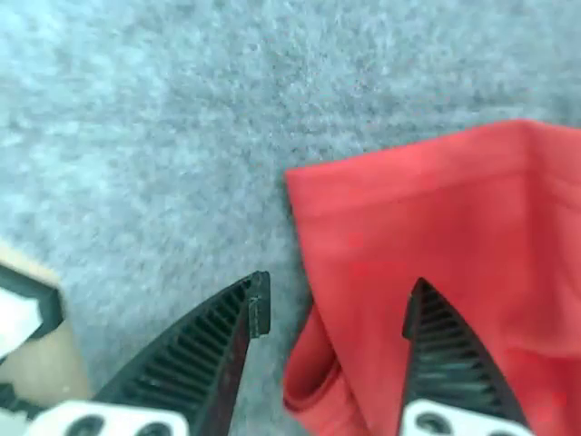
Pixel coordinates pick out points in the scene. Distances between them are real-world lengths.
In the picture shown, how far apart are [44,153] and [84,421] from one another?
9.3 centimetres

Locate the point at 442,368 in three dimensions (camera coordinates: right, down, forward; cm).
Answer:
(3.1, 3.2, 8.9)

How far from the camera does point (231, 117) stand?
5.18 inches

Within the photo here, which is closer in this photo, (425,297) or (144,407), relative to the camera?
(144,407)

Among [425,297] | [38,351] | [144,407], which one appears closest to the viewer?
[144,407]

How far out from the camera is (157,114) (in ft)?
0.43

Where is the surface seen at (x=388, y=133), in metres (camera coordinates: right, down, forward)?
(0.029, -0.028, 0.136)

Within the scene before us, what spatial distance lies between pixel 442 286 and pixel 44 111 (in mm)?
139

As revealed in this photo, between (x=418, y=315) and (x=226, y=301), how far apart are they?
0.173 ft

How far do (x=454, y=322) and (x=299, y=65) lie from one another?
3.45 inches

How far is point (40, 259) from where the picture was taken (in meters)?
0.14

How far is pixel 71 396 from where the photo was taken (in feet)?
0.53

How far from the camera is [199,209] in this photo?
13.9cm

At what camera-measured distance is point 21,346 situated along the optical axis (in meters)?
0.15

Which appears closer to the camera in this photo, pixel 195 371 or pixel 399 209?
pixel 195 371

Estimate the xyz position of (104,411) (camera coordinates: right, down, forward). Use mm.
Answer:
(-34, 34, 73)

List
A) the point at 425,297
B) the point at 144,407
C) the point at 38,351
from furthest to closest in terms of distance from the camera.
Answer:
the point at 38,351 > the point at 425,297 > the point at 144,407

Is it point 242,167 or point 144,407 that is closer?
point 144,407

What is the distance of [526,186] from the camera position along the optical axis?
0.13m

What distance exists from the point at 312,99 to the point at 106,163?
7.0cm

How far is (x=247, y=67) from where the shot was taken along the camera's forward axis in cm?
12.8

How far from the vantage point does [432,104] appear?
13.4 cm

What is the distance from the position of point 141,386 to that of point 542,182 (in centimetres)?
12.6
